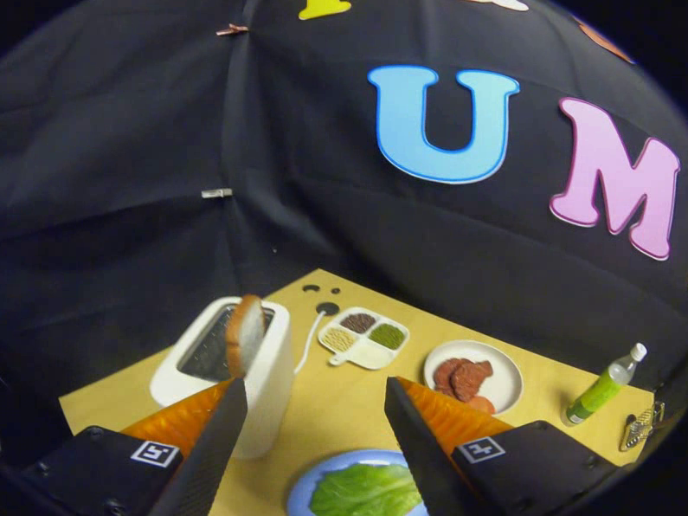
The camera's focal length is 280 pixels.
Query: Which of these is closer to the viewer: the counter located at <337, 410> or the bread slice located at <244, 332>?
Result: The bread slice is closer.
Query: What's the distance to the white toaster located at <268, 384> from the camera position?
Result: The white toaster located at <268, 384> sits about 27.1 cm away.
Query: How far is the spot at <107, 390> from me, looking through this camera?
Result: It's roughly 31.1 cm from the lens.
